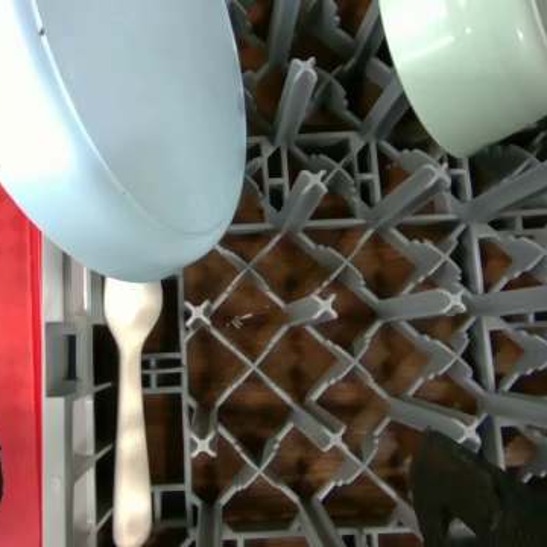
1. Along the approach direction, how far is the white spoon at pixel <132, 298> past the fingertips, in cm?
14.6
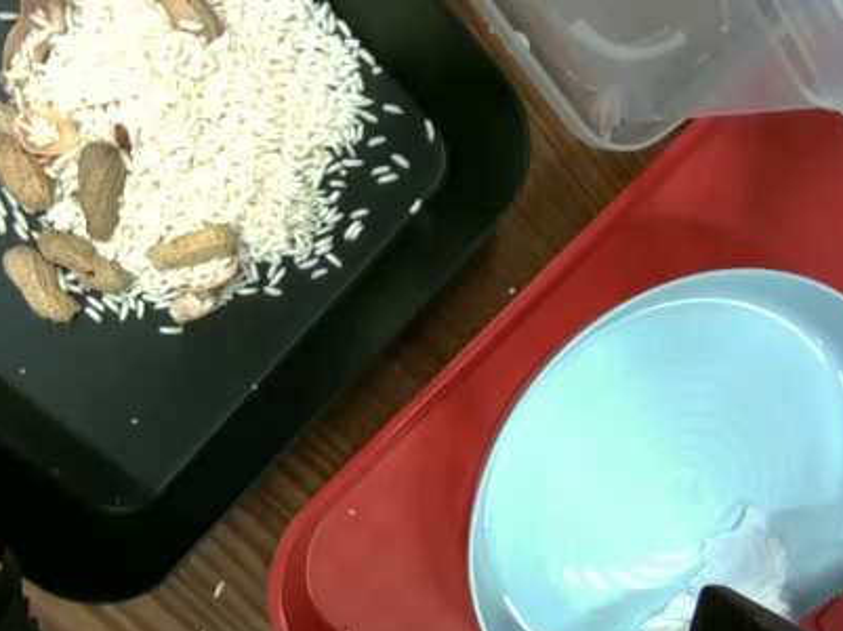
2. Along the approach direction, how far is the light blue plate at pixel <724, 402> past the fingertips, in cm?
15.9
